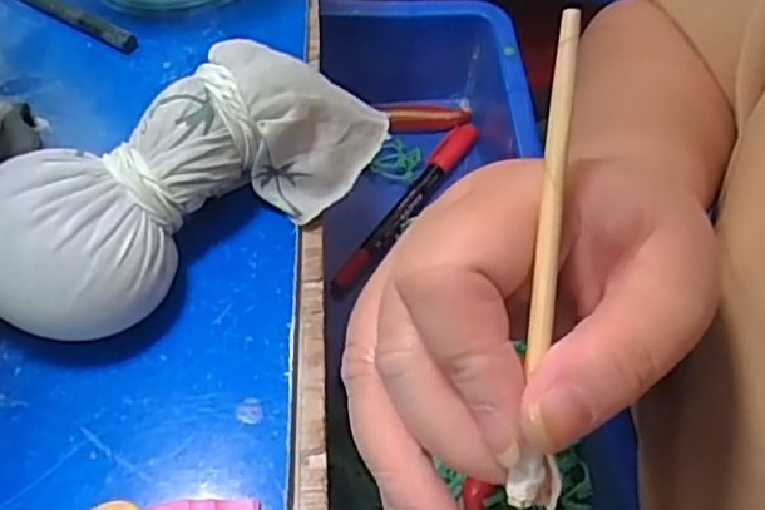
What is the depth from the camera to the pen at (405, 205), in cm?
44.3
